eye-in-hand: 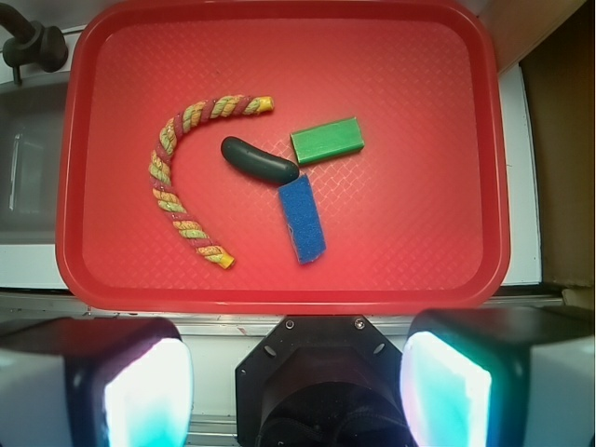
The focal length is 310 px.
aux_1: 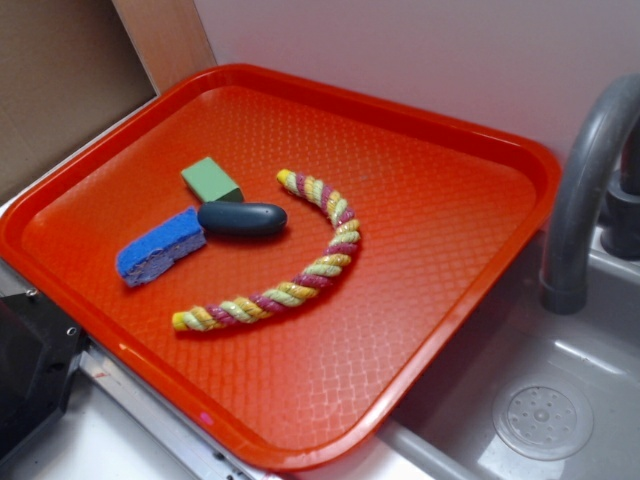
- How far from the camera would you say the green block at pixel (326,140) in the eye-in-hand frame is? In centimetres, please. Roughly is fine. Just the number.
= 27
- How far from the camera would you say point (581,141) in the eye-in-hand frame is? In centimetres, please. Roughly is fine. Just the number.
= 23
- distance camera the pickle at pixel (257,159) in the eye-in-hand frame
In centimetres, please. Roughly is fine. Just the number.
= 26
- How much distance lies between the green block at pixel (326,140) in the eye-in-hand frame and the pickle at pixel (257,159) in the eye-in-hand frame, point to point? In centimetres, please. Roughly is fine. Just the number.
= 6
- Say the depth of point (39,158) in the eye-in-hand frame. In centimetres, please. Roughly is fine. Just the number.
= 29
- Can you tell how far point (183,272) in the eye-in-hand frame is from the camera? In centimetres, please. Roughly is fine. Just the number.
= 28
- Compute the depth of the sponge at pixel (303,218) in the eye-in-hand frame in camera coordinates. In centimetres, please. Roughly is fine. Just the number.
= 26
